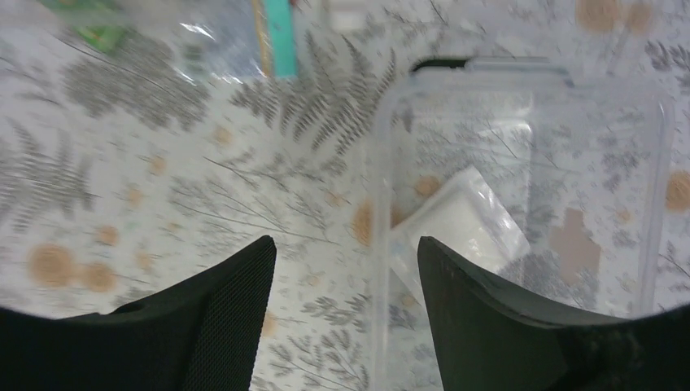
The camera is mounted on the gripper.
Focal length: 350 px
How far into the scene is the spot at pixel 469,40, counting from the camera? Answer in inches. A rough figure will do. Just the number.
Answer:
12
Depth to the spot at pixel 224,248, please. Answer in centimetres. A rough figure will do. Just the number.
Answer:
31
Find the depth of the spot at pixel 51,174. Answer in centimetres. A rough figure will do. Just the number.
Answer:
30
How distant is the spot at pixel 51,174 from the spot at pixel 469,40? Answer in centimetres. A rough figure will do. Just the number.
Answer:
37
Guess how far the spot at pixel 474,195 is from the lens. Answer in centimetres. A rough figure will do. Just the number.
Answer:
32
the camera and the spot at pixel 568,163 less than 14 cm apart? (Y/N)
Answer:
N
